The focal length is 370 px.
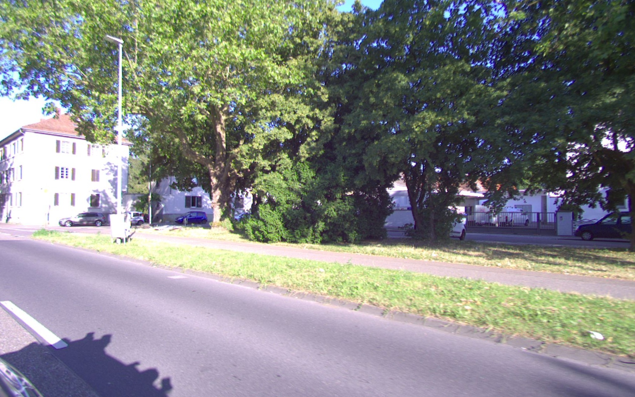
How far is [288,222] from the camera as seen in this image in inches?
651

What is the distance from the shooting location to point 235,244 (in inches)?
703

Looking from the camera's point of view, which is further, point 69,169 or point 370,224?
point 69,169

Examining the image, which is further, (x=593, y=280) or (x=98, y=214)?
(x=98, y=214)

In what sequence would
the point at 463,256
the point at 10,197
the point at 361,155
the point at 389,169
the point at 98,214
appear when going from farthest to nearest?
1. the point at 10,197
2. the point at 98,214
3. the point at 361,155
4. the point at 389,169
5. the point at 463,256

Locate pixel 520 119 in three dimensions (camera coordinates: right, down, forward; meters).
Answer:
(6.16, -2.32, 11.28)

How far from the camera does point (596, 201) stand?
1722 cm

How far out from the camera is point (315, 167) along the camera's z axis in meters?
16.9

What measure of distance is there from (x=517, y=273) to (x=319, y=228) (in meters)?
8.33

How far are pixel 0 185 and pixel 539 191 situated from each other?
58.3 metres

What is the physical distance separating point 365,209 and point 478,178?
5.60 metres

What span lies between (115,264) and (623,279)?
13183 millimetres

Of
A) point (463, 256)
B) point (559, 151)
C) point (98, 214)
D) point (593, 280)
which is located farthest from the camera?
point (98, 214)

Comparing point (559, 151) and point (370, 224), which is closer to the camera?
point (559, 151)

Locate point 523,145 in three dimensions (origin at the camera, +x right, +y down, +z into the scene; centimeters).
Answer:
(612, -154, 1109)

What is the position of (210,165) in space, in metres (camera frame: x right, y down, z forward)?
(-6.75, -2.05, 23.38)

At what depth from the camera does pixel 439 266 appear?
10.6m

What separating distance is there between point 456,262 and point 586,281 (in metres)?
3.54

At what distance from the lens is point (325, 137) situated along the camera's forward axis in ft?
53.9

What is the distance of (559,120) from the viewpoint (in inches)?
403

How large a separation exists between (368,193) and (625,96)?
10.1 meters

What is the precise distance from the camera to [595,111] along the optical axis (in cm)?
999

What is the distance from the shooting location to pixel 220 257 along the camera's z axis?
1100cm
